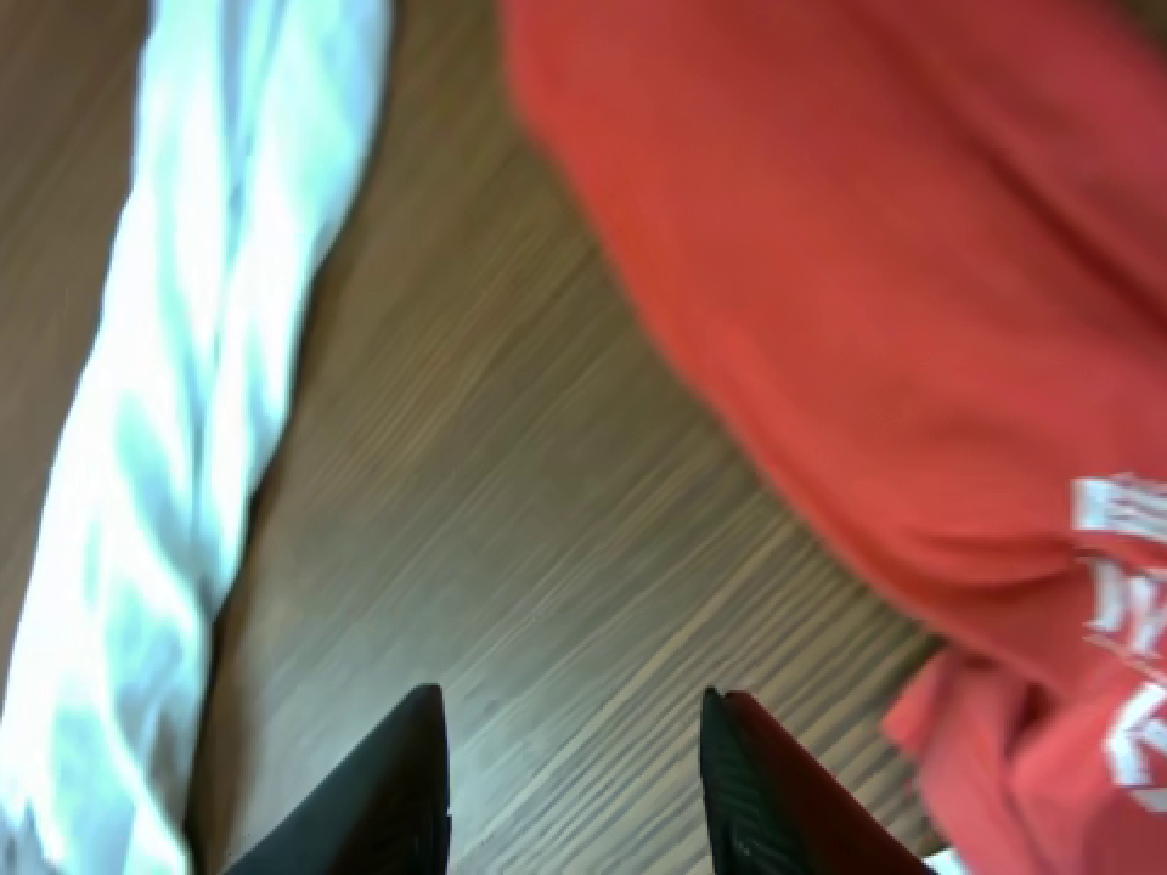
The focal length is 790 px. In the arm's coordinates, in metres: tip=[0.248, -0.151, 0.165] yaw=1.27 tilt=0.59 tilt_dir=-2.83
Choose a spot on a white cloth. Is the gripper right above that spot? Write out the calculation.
White cloth: at (263, 69)
Going straight down, the gripper lands at: (784, 565)
Error right in the image ~ -0.215 m
Error up in the image ~ 0.199 m
Image right, in the arm's axes = (cos(yaw), sin(yaw)) = (cos(1.27), sin(1.27)) = (0.296, 0.955)
Image up, in the arm's axes = (-sin(yaw), cos(yaw)) = (-0.955, 0.296)
Move = error right * image right + error up * image up = -0.215 * (0.296, 0.955) + 0.199 * (-0.955, 0.296) = (-0.254, -0.146) m
Target = tip + move = (0.248, -0.151) + (-0.254, -0.146) = (-0.006, -0.297) m
Distance to move = sqrt((-0.254)**2 + (-0.146)**2) = 0.293 m
Lined up (within 0.02 m)? 0.293 >= 0.02, so no
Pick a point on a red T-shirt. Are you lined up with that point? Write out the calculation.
Red T-shirt: at (998, 305)
Going straight down, the gripper lands at: (784, 565)
Error right in the image ~ 0.062 m
Error up in the image ~ 0.078 m
Image right, in the arm's axes = (cos(yaw), sin(yaw)) = (cos(1.27), sin(1.27)) = (0.296, 0.955)
Image up, in the arm's axes = (-sin(yaw), cos(yaw)) = (-0.955, 0.296)
Move = error right * image right + error up * image up = 0.062 * (0.296, 0.955) + 0.078 * (-0.955, 0.296) = (-0.056, 0.082) m
Target = tip + move = (0.248, -0.151) + (-0.056, 0.082) = (0.192, -0.069) m
Distance to move = sqrt((-0.056)**2 + 0.082**2) = 0.099 m
Lined up (within 0.02 m)? 0.099 >= 0.02, so no
